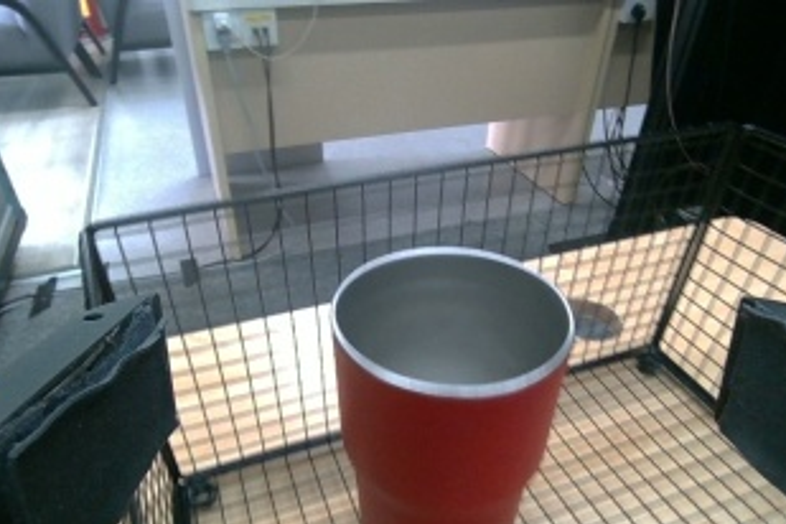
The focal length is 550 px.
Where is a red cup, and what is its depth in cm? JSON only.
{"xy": [451, 321], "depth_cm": 24.6}
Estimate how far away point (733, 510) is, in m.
0.290
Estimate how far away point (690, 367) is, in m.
0.380
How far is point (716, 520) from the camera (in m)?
0.286
